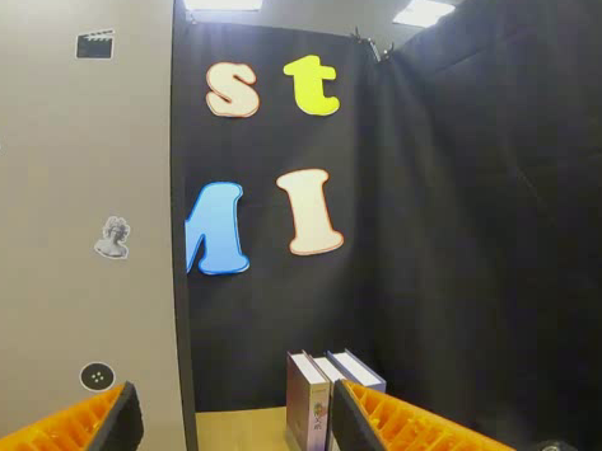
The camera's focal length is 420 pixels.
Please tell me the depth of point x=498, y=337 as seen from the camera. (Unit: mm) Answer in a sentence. The estimated depth of point x=498, y=337 from the camera is 889 millimeters.
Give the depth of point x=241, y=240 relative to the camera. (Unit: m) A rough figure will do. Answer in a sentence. Point x=241, y=240 lies at roughly 1.19 meters from the camera.
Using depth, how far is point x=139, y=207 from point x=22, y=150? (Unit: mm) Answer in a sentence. The direct distance between point x=139, y=207 and point x=22, y=150 works out to 154 millimeters.
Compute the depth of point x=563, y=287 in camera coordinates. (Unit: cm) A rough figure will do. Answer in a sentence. Along the camera's viewing axis, point x=563, y=287 is 73 centimeters out.
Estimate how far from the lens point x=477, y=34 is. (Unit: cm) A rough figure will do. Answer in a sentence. From the lens, point x=477, y=34 is about 95 centimeters away.
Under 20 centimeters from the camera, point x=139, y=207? Nope.
